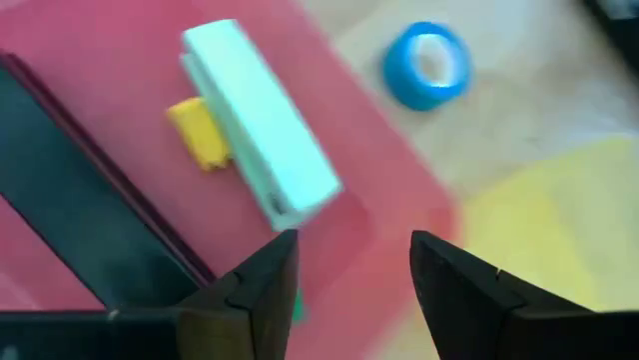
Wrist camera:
If this photo were turned upside down, would the pale green stapler @ <259, 130> show up to the right or left of the black stapler @ <90, 209>?
=> left
If every pixel's y is replaced by the image height minus y, which side of the pale green stapler @ <259, 130> does the black stapler @ <90, 209> land on, left or right?
=> left
If the items were numbered upward starting from the bottom of the picture, which of the black stapler @ <90, 209> or the pale green stapler @ <259, 130> gets the larger number?
=> the pale green stapler
